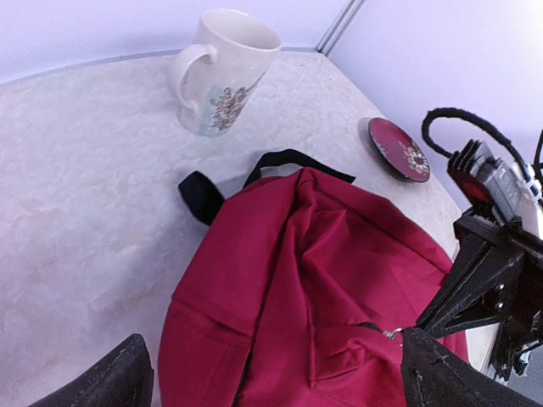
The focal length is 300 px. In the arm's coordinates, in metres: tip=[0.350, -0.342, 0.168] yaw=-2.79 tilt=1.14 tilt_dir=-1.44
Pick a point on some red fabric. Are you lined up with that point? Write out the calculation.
Red fabric: at (306, 258)
Spot straight below the gripper: (213, 369)
Offset right in the image ≈ 0.072 m
Offset up in the image ≈ 0.091 m
Image right, in the arm's axes = (cos(yaw), sin(yaw)) = (cos(-2.79), sin(-2.79)) = (-0.939, -0.344)
Image up, in the arm's axes = (-sin(yaw), cos(yaw)) = (0.344, -0.939)
Move = offset right × image right + offset up × image up = 0.072 × (-0.939, -0.344) + 0.091 × (0.344, -0.939) = (-0.036, -0.110) m
Target = tip + move = (0.350, -0.342) + (-0.036, -0.110) = (0.314, -0.452) m
Distance to move = √((-0.036)² + (-0.110)²) = 0.116 m
Lined up (within 0.02 m)? 0.116 ≥ 0.02, so no
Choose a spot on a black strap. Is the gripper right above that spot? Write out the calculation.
Black strap: at (276, 158)
Spot straight below the gripper: (213, 369)
Offset right in the image ≈ 0.069 m
Offset up in the image ≈ 0.239 m
Image right, in the arm's axes = (cos(yaw), sin(yaw)) = (cos(-2.79), sin(-2.79)) = (-0.939, -0.344)
Image up, in the arm's axes = (-sin(yaw), cos(yaw)) = (0.344, -0.939)
Move = offset right × image right + offset up × image up = 0.069 × (-0.939, -0.344) + 0.239 × (0.344, -0.939) = (0.017, -0.248) m
Target = tip + move = (0.350, -0.342) + (0.017, -0.248) = (0.367, -0.590) m
Distance to move = √(0.017² + (-0.248)²) = 0.249 m
Lined up (within 0.02 m)? 0.249 ≥ 0.02, so no
